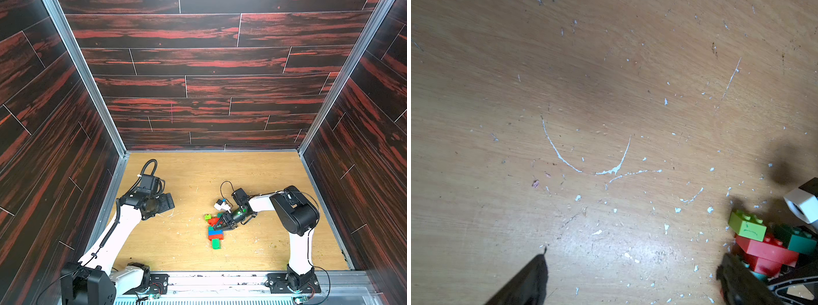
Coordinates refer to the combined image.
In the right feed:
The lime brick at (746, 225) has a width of 30 mm.
